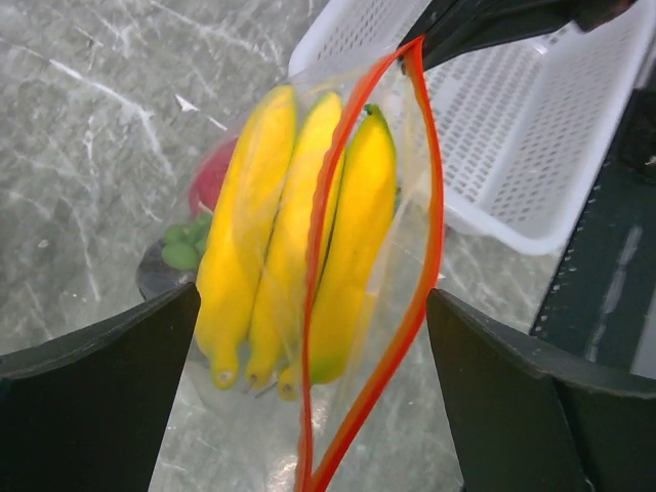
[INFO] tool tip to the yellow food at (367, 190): 2.5 inches
